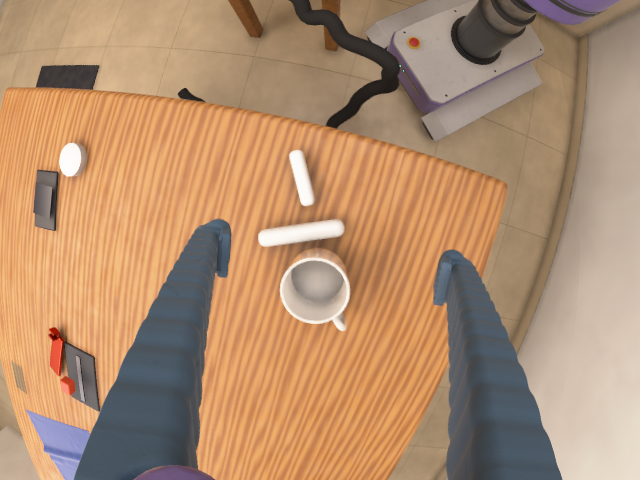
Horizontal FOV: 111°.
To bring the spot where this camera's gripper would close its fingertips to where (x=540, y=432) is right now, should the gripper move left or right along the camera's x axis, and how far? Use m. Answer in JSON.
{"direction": "right", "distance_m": 0.045}

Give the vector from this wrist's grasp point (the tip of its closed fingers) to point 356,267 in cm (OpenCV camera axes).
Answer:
(4.8, 2.8, 24.4)

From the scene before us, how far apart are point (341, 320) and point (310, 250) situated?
0.403 feet

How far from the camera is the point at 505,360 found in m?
0.10

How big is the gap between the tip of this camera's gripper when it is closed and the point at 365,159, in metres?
0.27

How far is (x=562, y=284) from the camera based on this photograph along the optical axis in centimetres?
109.2

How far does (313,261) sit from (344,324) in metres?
0.12

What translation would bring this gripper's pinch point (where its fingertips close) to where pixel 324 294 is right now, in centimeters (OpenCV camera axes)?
(-0.5, 7.4, 24.8)

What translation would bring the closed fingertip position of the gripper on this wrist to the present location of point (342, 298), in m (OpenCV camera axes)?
(0.021, 0.072, 0.197)

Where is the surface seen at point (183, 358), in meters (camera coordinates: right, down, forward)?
(-0.040, 0.034, 0.086)

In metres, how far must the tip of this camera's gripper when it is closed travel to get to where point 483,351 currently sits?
0.20

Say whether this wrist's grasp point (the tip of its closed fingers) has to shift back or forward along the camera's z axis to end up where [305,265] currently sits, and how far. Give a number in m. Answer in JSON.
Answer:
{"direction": "forward", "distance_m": 0.241}

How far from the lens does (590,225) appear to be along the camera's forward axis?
3.234ft

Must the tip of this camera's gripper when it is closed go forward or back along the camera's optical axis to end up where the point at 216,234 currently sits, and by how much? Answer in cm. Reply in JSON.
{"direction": "back", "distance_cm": 3.2}

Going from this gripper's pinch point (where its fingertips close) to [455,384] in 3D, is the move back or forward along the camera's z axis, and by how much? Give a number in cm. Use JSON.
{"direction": "back", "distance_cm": 18.3}

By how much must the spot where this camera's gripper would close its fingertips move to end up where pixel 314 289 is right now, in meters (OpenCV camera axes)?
(-0.022, 0.065, 0.248)

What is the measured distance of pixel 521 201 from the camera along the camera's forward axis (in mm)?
1232

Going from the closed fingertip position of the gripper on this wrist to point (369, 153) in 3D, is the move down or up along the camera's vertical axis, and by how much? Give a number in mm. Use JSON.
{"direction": "up", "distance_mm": 156}

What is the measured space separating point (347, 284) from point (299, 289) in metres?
0.12

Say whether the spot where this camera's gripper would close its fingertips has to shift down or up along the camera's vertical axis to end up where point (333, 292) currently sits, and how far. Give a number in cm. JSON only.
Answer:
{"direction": "down", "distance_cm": 7.0}
